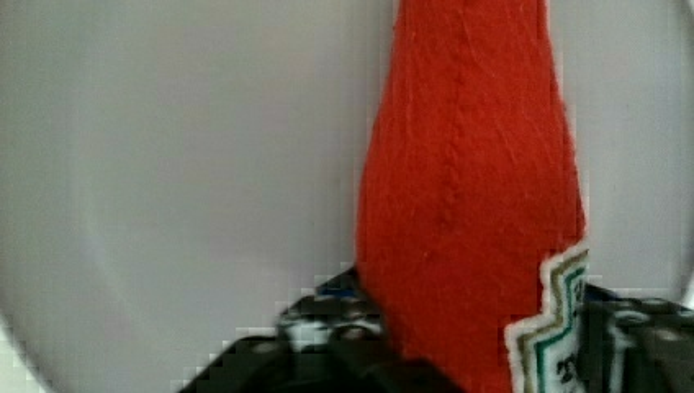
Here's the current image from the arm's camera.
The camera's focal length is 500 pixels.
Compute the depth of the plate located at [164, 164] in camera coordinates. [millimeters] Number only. 166
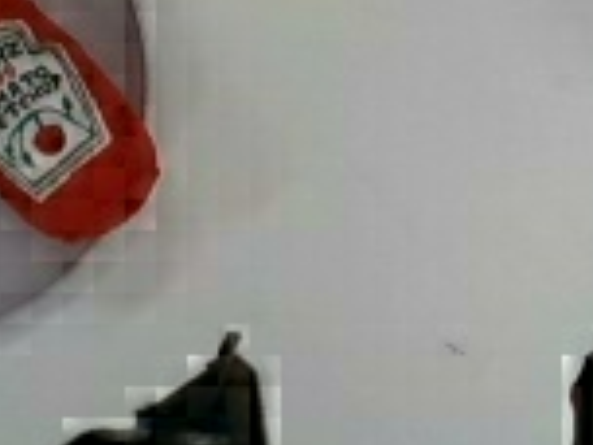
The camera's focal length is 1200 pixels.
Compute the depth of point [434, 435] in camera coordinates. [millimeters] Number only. 569
